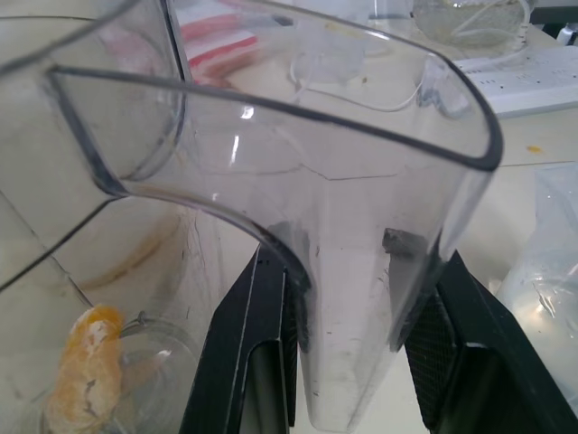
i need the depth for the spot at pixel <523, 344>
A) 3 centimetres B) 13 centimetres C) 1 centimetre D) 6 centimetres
D
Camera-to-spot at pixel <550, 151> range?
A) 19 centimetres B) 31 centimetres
B
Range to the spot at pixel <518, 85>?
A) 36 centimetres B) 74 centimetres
A
